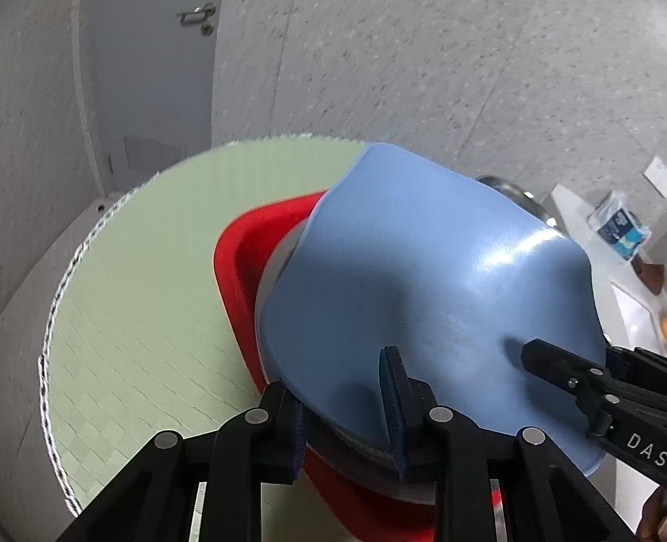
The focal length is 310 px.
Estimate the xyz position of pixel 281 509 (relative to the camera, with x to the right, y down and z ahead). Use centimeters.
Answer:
(-3.9, 16.9, 17.2)

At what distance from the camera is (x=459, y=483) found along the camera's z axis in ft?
0.166

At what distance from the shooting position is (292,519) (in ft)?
0.554

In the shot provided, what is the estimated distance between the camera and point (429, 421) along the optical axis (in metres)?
0.073

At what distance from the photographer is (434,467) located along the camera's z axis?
0.064 meters

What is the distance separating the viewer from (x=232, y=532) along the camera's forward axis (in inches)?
1.64

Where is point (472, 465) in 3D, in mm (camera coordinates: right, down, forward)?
(31, 44, 55)

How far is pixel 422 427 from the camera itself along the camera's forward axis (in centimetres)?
7.4

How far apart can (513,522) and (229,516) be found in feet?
0.219

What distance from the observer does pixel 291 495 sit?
0.180 metres

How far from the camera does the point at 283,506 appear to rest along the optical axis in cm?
17.4

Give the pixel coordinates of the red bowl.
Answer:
[239,269]

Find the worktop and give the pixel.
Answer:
[144,289]
